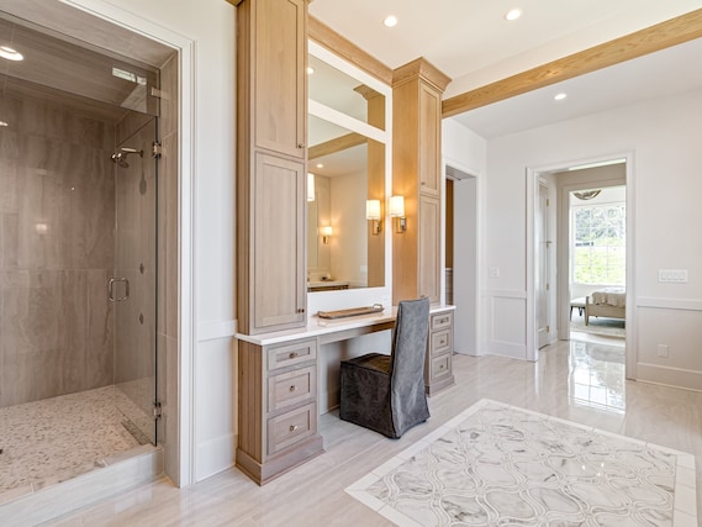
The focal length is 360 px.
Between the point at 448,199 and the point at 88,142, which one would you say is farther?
the point at 448,199

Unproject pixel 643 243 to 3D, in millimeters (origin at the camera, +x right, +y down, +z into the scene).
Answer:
(3271, -222, 4143)

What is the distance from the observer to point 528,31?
3145 millimetres

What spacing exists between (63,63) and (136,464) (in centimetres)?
259

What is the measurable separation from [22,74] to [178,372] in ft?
8.05

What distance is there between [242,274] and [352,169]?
67.5 inches

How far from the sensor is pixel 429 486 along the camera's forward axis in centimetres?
210

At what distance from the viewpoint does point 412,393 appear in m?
2.81

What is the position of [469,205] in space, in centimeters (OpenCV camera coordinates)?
(168, -82, 518)

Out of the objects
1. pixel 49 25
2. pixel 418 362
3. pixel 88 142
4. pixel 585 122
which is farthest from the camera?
pixel 585 122

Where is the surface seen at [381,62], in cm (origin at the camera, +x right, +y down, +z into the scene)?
(30, -196, 353)

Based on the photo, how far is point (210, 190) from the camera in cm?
221

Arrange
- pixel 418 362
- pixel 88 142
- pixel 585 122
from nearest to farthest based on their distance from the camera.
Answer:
1. pixel 418 362
2. pixel 88 142
3. pixel 585 122

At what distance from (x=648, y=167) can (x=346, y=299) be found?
3.72m

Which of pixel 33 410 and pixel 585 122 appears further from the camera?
pixel 585 122

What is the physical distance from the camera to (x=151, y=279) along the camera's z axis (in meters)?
2.52

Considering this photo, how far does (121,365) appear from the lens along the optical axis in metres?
3.36

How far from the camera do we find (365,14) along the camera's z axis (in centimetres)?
286

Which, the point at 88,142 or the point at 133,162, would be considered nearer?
the point at 133,162

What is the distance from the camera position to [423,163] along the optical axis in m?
3.69

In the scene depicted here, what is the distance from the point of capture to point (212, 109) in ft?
7.29

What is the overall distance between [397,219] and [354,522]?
2627 mm

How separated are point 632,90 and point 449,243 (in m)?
2.69
